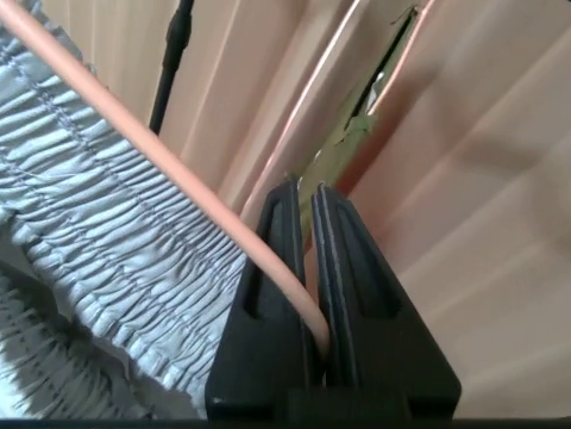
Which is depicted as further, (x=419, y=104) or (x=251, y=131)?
(x=251, y=131)

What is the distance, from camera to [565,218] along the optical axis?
1.744 feet

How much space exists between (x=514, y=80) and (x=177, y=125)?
693mm

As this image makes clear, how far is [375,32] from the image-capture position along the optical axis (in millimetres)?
574

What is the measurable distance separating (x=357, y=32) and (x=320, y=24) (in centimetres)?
6.4

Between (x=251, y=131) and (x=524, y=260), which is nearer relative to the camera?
(x=524, y=260)

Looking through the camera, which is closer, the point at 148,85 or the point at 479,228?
the point at 479,228

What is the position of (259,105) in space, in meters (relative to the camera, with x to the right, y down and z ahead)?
(-0.050, -0.214, 0.767)

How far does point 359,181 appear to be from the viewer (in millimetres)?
702

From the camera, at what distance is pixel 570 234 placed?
1.761ft

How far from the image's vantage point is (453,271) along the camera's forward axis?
670mm

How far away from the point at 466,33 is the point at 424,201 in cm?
25.7

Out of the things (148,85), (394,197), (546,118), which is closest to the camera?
(546,118)

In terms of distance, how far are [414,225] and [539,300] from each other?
0.712ft

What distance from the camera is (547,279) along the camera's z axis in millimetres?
581

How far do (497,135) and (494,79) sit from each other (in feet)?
0.248

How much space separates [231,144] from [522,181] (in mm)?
562

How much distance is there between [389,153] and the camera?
64.5cm

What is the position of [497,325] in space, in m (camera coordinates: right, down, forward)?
(0.362, 0.190, 0.665)

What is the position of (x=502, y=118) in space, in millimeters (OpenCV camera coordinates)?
(291, -128, 525)

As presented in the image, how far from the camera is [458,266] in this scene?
0.661 meters

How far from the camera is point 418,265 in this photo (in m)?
0.710

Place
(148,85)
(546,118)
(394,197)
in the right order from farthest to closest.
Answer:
(148,85)
(394,197)
(546,118)
